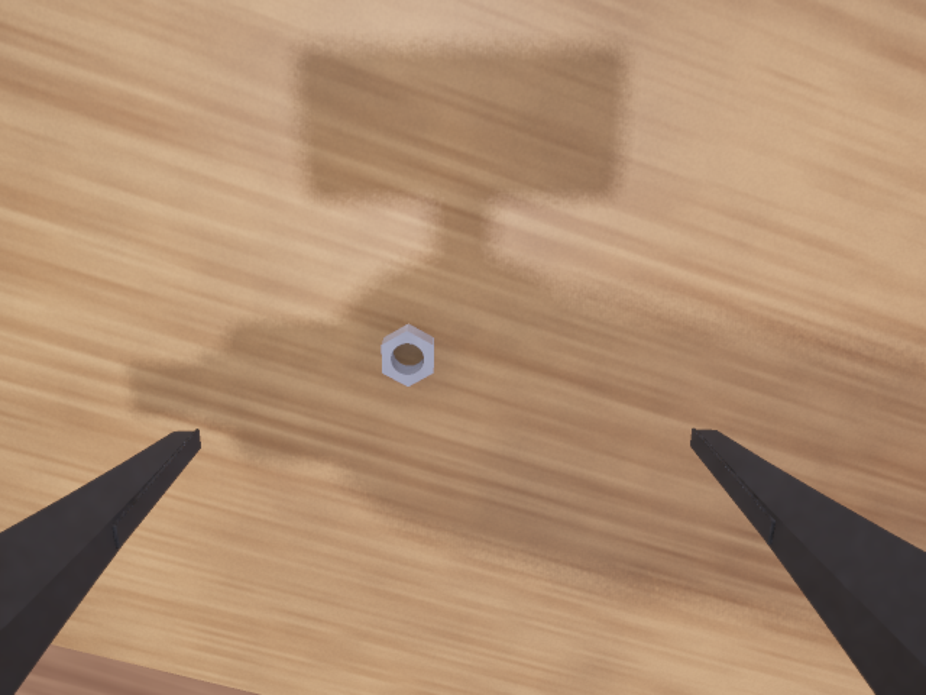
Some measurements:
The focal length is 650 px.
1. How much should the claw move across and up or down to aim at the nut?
Left 0.012 m, up 0.001 m.
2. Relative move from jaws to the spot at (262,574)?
Left 0.054 m, down 0.063 m, forward 0.042 m.
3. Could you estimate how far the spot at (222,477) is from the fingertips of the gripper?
0.082 m.
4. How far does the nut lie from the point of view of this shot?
0.166 m.
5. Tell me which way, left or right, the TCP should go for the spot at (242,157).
Left.
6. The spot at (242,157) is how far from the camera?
0.154 m.
